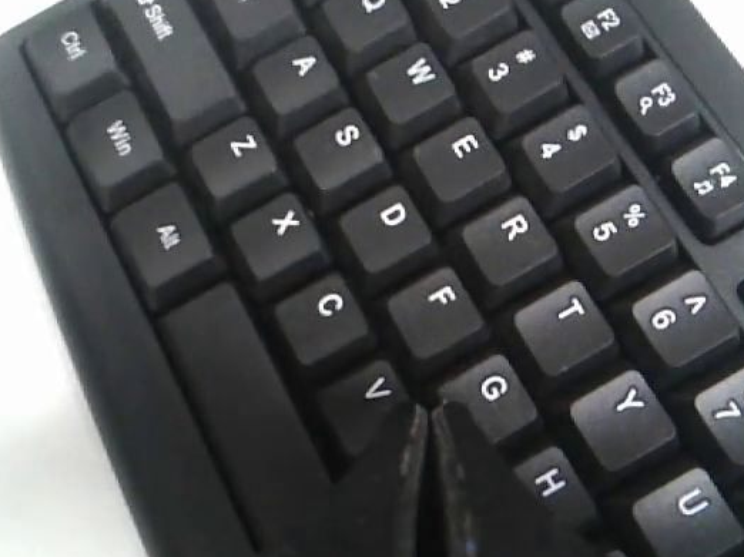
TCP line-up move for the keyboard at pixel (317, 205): Left: 21 mm and up: 42 mm.
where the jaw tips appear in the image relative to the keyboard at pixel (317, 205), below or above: Below.
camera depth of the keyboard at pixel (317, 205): 137 mm.
